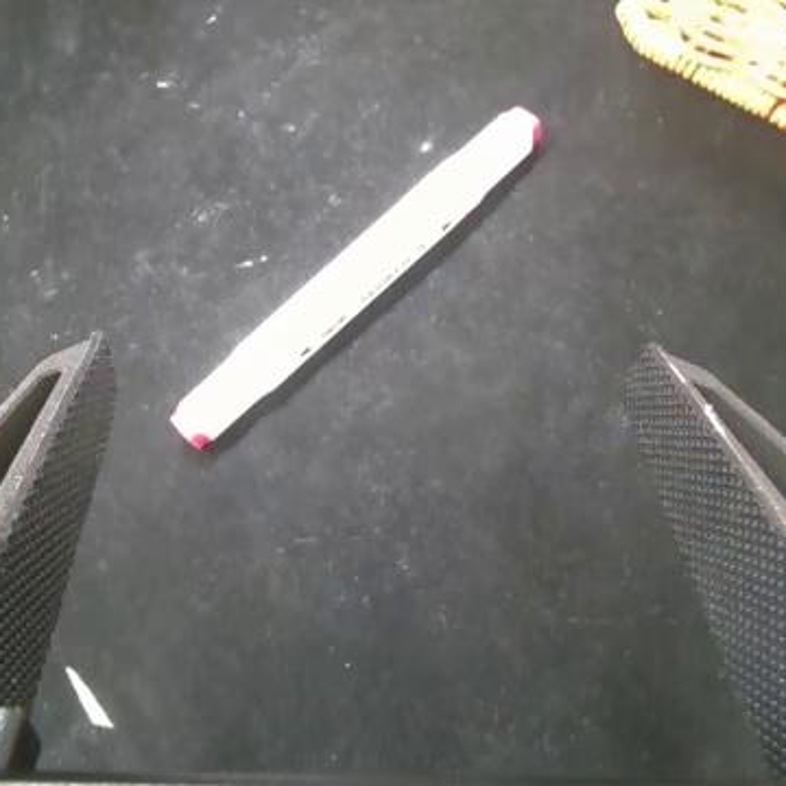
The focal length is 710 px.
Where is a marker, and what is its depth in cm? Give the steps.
Pixel: (446, 195)
Opposite edges: (181, 435), (534, 115)
Size in the image = √((534 - 181)² + (435 - 115)²) = 476 px
True size ≈ 15.1 cm
Depth = focal length × true size / size in the image = 710 × 15.1 / 476 = 22.5 cm
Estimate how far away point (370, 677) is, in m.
0.189
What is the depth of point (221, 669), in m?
0.198
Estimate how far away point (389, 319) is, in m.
0.224
